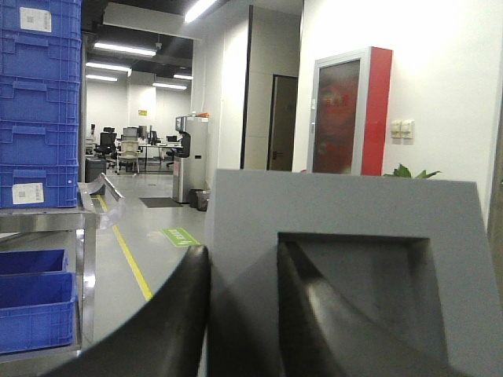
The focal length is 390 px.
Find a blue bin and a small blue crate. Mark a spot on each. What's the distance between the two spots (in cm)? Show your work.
Blue bin: at (28, 143), depth ≈ 133.8 cm
Small blue crate: at (28, 325), depth ≈ 128.6 cm
Difference across the image ≈ 60.1 cm
Depth difference = 133.8 - 128.6 = 5.2 cm
Distance = sqrt(difference across the image^2 + depth difference^2) = sqrt(60.1^2 + 5.2^2) = 60.3 cm
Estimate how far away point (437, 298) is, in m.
0.133
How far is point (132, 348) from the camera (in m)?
0.066
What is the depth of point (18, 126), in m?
1.326
